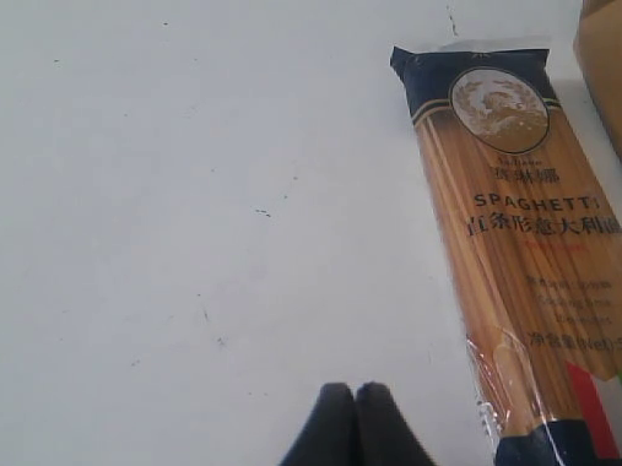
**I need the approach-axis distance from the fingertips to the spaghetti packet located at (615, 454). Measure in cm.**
around 3.1 centimetres

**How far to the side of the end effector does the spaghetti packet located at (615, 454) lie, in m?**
0.069 metres to the right

